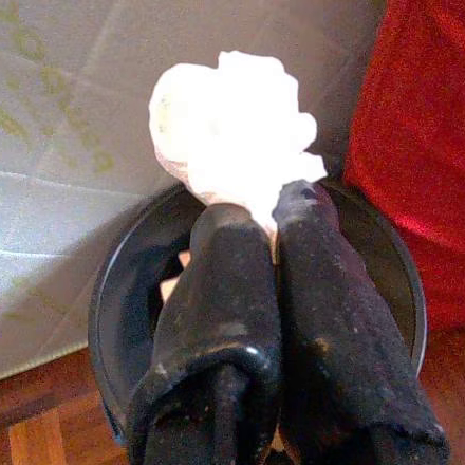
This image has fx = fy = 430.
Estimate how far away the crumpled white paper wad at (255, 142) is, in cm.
9.2
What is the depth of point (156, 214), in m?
0.425
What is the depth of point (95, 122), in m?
0.329
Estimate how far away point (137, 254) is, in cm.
42.6
